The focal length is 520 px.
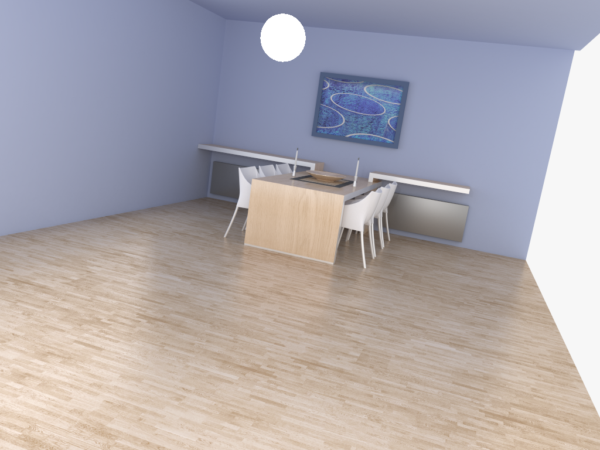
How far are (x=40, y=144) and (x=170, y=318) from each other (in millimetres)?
2559

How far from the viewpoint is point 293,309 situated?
3.89 m

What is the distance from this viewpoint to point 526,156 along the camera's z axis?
22.1 ft

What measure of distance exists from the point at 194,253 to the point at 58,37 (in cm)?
237

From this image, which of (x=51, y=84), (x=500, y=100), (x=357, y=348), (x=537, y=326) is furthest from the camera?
(x=500, y=100)

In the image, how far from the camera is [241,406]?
2.50 metres

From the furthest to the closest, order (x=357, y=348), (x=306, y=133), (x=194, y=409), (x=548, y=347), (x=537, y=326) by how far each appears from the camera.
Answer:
(x=306, y=133) > (x=537, y=326) > (x=548, y=347) > (x=357, y=348) > (x=194, y=409)

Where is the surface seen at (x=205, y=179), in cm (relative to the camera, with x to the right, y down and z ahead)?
(-147, -72, 811)

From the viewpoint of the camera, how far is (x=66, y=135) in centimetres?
516

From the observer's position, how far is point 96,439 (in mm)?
2106

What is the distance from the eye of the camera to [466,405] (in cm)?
282

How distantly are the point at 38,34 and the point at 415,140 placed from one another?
469cm

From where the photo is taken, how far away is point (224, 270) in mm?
4586

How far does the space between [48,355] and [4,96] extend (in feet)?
8.97

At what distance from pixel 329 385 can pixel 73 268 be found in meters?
2.38

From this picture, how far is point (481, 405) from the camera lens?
284 centimetres

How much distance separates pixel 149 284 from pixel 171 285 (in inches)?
6.4

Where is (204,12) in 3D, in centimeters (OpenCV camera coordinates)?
(-131, -292, 713)

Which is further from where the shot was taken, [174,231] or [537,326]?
[174,231]

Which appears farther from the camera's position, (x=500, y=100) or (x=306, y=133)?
(x=306, y=133)

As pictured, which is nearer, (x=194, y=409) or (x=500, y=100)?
(x=194, y=409)

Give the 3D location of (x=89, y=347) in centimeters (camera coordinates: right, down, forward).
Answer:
(-116, 67, 286)

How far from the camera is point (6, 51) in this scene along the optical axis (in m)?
4.34
